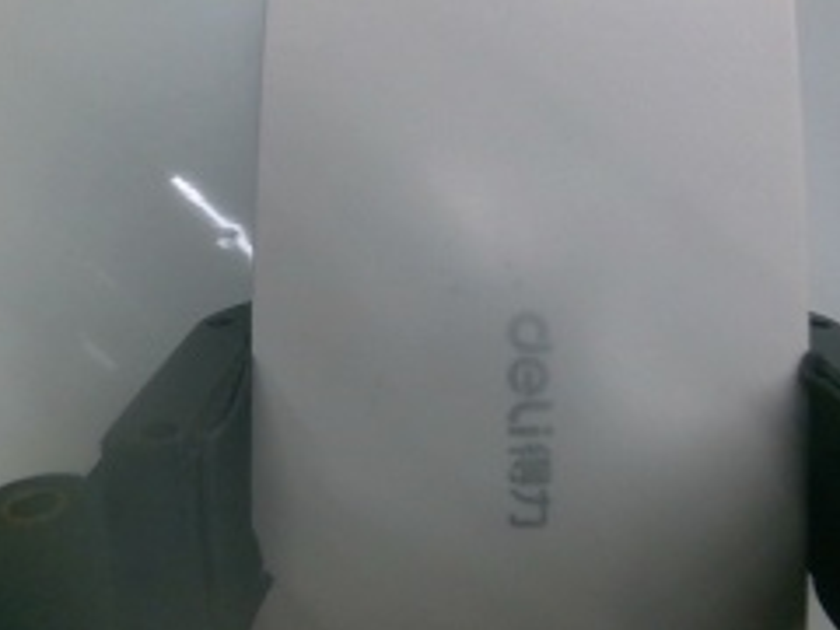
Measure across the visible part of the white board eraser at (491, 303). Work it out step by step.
Real span ≈ 6.0 cm
Edges: (257, 301), (806, 307)
Span in pixels = √((806 − 257)² + (307 − 301)²) = 549 px
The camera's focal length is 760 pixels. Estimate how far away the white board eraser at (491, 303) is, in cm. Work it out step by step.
Distance = focal length × real span / span in pixels = 760 × 6.0 / 549 = 8.3 cm
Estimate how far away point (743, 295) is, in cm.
8.3
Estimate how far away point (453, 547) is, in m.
0.083
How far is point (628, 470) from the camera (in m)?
0.082
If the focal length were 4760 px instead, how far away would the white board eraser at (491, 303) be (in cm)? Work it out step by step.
Distance = focal length × real span / span in pixels = 4760 × 6.0 / 549 = 52.0 cm
